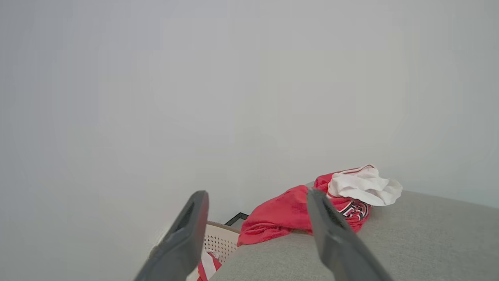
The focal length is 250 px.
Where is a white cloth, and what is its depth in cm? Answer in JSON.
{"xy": [356, 183], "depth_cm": 41.3}
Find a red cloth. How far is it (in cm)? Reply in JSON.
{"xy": [278, 217], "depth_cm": 41.9}
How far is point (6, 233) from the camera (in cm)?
45.0
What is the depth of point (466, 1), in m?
0.477
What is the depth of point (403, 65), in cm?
57.3
